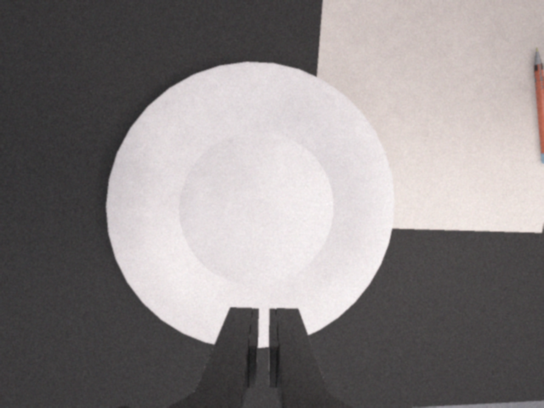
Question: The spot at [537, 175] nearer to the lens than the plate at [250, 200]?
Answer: no

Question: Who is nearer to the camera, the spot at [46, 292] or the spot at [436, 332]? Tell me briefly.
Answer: The spot at [46, 292], by the look of it.

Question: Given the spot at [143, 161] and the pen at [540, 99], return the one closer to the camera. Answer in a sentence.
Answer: That would be the spot at [143, 161].

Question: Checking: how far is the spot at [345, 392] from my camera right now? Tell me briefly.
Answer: Close to 32.5cm.

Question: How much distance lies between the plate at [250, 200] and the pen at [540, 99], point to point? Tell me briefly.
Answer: Approximately 32.2cm.

